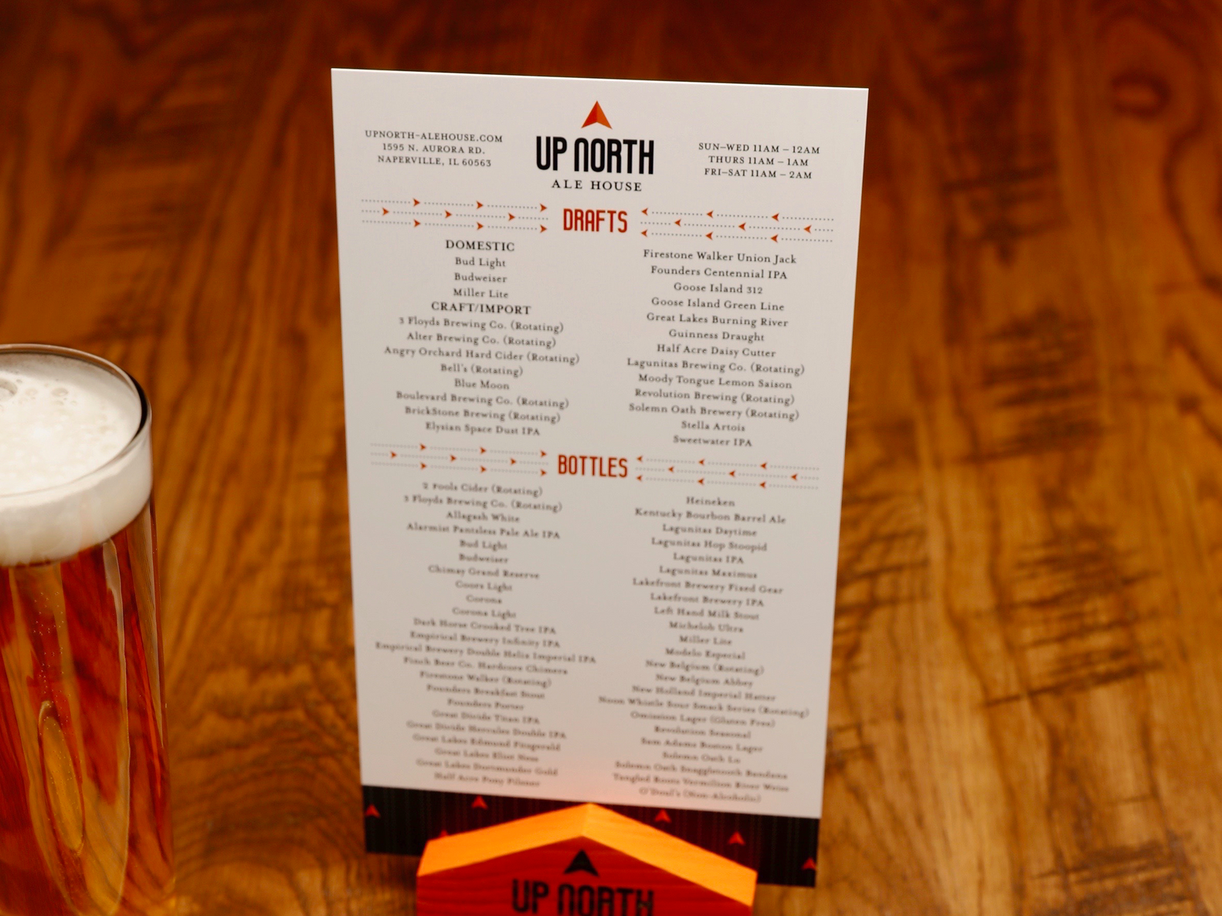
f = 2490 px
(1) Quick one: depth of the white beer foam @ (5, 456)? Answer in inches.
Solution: 24.0 inches
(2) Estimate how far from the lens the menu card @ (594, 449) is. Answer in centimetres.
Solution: 68.1 centimetres
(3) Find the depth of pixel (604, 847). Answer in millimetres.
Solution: 705 millimetres
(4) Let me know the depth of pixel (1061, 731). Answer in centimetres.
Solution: 78.8 centimetres
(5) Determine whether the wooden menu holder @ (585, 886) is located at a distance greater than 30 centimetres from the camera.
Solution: yes
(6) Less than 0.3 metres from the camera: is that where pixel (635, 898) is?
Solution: no
